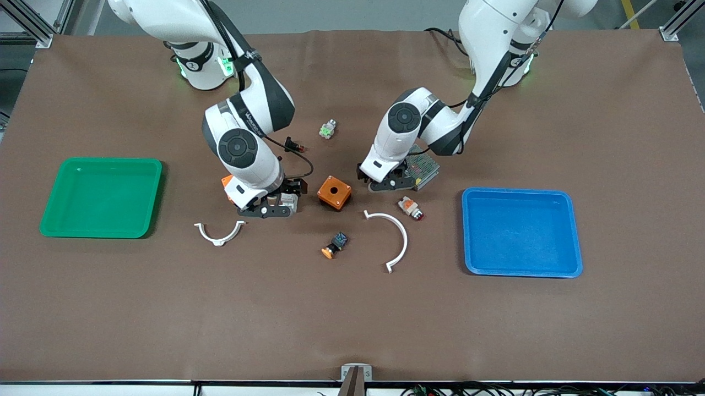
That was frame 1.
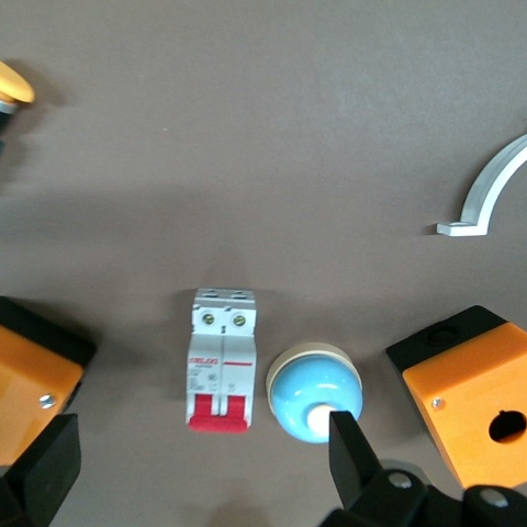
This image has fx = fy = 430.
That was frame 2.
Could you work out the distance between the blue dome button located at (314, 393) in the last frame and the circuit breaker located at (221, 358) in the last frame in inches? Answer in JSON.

{"value_in": 3}

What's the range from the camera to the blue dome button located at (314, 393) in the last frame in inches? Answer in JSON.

{"value_in": 10}

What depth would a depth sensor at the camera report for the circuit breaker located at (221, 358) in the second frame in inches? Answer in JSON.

{"value_in": 9}

